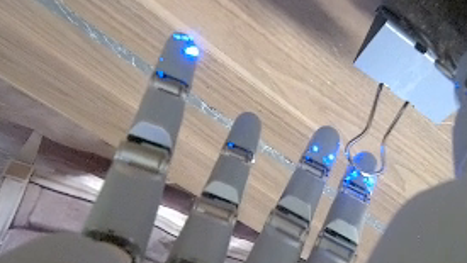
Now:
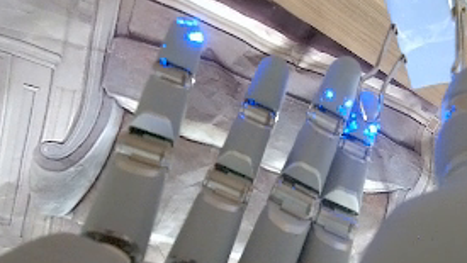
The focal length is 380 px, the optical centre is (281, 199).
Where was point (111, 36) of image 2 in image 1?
[5, 228]
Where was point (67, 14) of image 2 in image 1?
out of view
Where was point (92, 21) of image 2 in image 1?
out of view
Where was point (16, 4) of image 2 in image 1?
out of view
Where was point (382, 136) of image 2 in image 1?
out of view
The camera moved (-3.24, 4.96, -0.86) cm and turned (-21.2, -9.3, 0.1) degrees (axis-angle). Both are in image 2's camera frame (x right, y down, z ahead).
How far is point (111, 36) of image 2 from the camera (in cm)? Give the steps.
In image 1: (5, 228)
Lens distortion: small, but non-square pixels can throw off triangulation
Estimated depth ≈ 48.1 cm
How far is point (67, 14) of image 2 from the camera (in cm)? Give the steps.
In image 1: out of view, so can't triangulate
Estimated depth ≈ 44.9 cm
